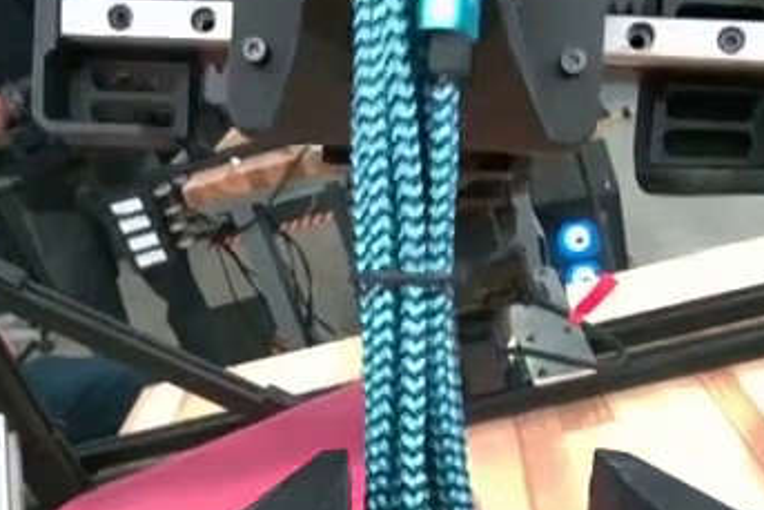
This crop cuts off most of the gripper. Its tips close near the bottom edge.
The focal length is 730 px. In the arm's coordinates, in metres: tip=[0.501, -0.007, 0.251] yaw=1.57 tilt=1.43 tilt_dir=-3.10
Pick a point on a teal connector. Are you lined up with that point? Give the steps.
Teal connector: at (446, 1)
Where the gripper would land, going straight down: (483, 486)
Error right in the picture ≈ 0.014 m, after correcting for the viewing angle (in raw pixels, the point is left of the landing spot)
Error up in the picture ≈ 0.024 m
Picture right, in the arm's axes = (cos(yaw), sin(yaw)) = (cos(1.57), sin(1.57)) = (0.001, 1.000)
Picture up, in the arm's axes = (-sin(yaw), cos(yaw)) = (-1.000, 0.001)
Move = error right × picture right + error up × picture up = 0.014 × (0.001, 1.000) + 0.024 × (-1.000, 0.001) = (-0.024, 0.014) m
New position = tip + move = (0.501, -0.007) + (-0.024, 0.014) = (0.477, 0.007) m
Distance to move = √((-0.024)² + 0.014²) = 0.028 m
Lined up (within 0.02 m)? 0.028 ≥ 0.02, so no
